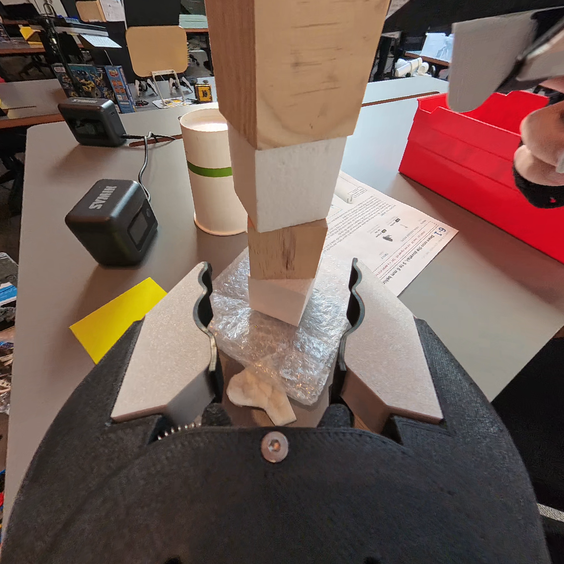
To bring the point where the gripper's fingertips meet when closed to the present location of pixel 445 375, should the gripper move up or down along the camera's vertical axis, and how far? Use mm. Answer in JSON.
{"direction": "down", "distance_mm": 41}

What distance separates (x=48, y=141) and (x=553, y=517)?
0.880 metres

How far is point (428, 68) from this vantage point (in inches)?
94.05

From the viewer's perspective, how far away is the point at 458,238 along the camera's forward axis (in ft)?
1.007

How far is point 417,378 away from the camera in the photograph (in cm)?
6.8

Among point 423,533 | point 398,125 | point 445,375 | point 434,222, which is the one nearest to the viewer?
point 423,533

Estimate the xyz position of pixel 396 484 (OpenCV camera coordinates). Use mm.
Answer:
(22, 38, 45)

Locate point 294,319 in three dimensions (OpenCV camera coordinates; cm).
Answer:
(1.1, 3.3, 20.4)

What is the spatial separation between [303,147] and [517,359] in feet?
0.835

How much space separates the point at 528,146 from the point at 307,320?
0.198 meters

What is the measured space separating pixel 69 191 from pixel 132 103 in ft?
4.791

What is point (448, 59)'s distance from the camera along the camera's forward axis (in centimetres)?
254.5

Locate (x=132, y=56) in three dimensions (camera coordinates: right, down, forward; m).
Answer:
(-0.843, -1.265, 1.330)

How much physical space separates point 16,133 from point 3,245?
2.920 ft

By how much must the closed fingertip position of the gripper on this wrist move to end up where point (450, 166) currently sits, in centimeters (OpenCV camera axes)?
(24.1, -15.0, 18.5)

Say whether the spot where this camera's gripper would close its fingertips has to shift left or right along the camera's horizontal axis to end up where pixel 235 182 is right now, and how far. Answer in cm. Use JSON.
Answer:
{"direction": "left", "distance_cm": 2.8}

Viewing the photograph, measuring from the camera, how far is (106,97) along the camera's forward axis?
130.0 cm

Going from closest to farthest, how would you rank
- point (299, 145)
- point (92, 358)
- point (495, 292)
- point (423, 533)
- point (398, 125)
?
point (423, 533) → point (299, 145) → point (92, 358) → point (495, 292) → point (398, 125)

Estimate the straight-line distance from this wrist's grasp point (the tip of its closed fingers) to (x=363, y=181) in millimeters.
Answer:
308

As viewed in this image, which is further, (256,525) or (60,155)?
(60,155)

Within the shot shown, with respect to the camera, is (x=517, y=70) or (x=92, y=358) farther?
(x=92, y=358)

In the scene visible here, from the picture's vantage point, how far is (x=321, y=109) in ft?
0.318

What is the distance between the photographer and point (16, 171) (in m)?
1.836

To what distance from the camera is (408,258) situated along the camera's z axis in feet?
0.920

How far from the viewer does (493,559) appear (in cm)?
3.7
